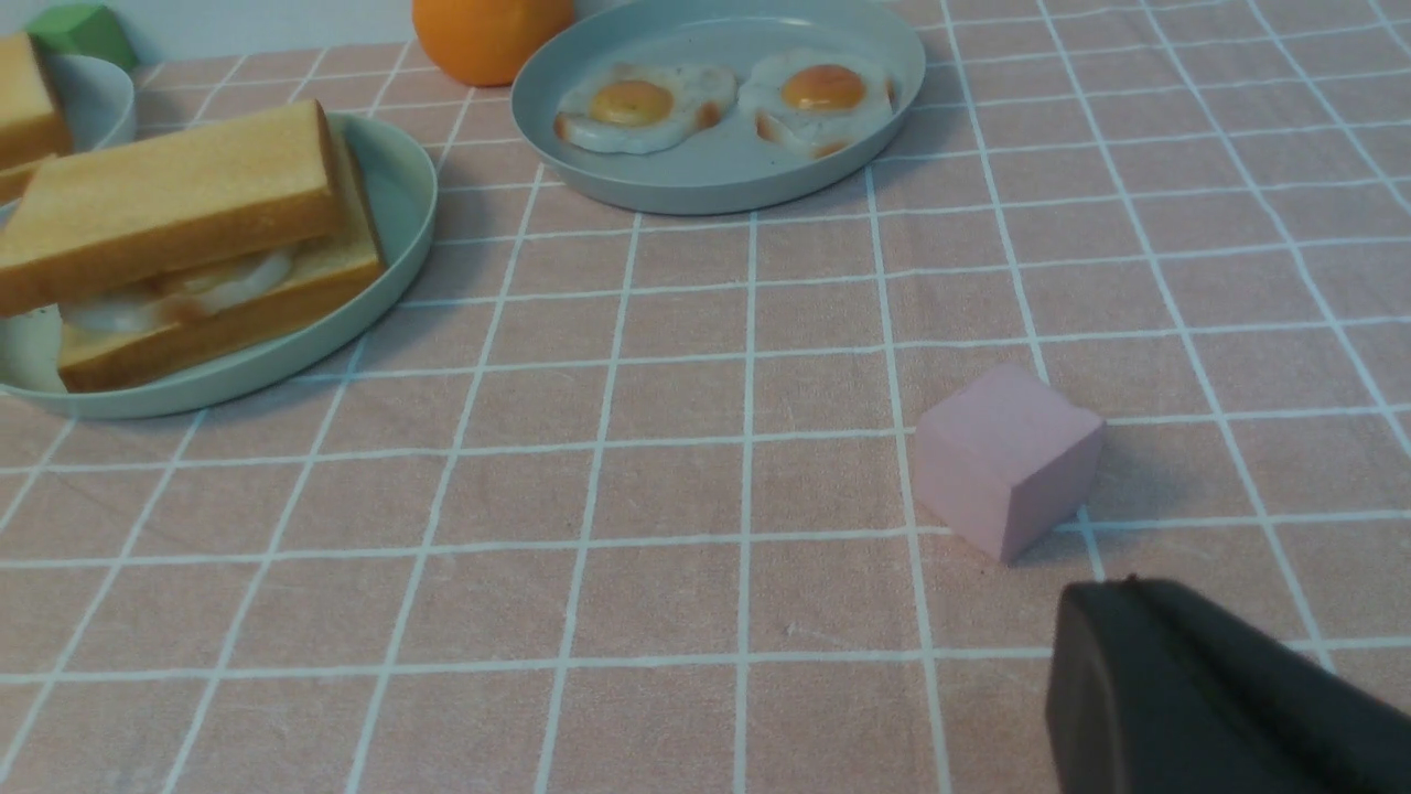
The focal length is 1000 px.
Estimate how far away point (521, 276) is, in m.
0.398
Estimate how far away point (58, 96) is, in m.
0.516
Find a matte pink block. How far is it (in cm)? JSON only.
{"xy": [1006, 439], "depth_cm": 26.0}
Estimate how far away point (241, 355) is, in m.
0.376
